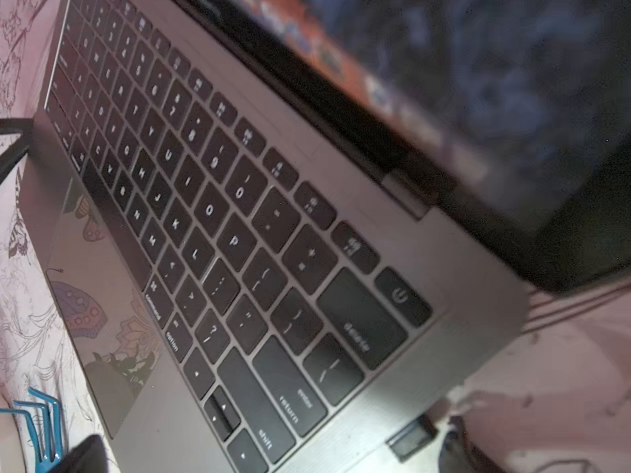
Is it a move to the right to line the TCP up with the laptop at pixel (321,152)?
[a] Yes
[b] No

[a] Yes

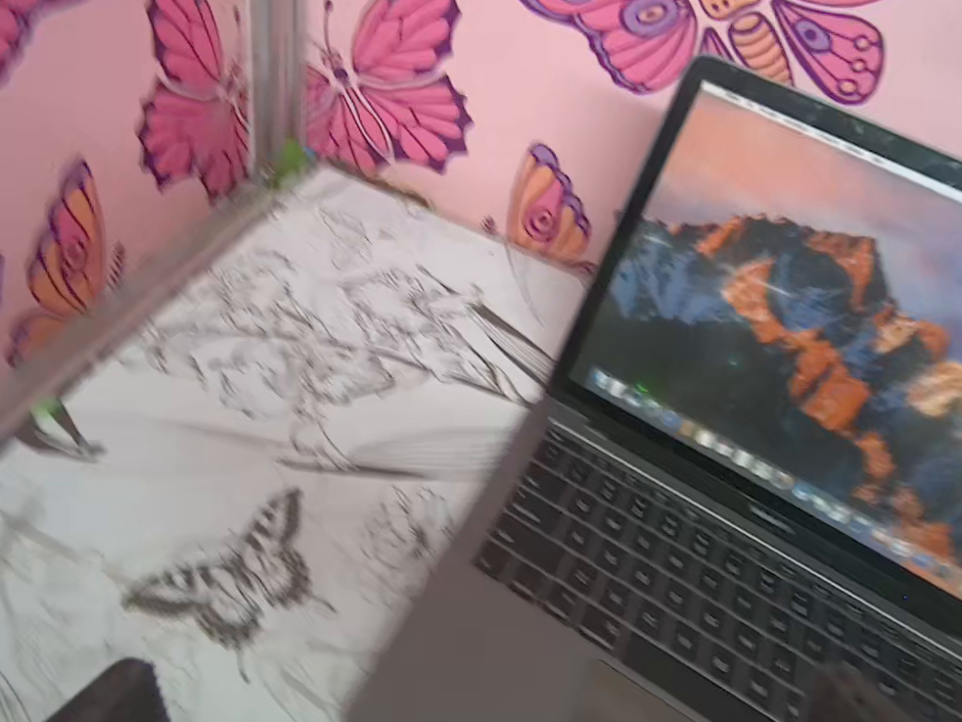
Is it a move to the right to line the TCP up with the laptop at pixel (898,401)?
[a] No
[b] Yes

[b] Yes

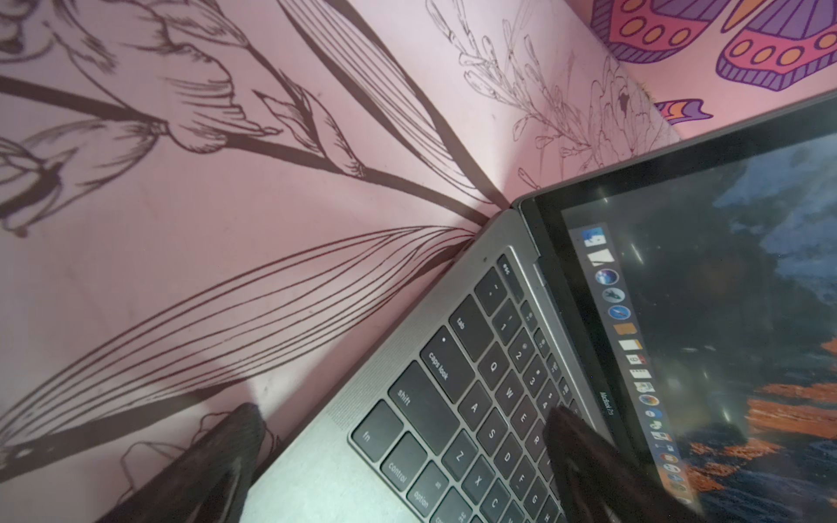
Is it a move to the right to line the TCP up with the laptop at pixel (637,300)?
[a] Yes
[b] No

[a] Yes

